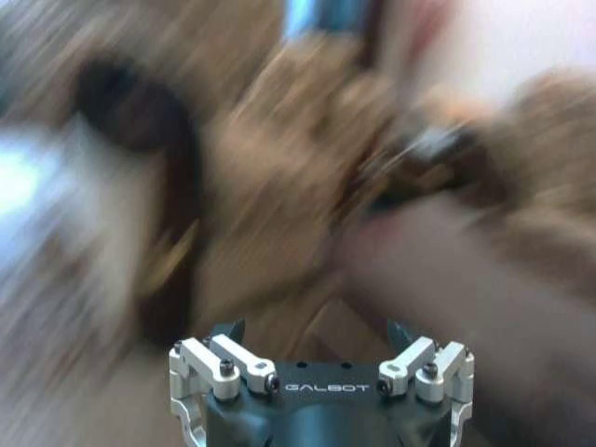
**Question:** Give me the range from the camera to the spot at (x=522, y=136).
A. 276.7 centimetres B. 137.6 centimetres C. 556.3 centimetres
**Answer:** B.

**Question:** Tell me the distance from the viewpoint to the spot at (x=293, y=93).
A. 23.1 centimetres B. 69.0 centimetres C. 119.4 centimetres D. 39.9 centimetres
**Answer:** C.

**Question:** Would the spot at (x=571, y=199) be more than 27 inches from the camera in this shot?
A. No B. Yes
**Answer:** B.

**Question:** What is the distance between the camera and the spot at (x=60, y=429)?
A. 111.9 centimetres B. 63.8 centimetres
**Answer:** B.

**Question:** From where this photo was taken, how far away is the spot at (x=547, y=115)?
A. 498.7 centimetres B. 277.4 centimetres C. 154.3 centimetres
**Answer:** C.

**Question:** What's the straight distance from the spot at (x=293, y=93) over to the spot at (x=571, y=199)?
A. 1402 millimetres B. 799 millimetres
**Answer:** A.

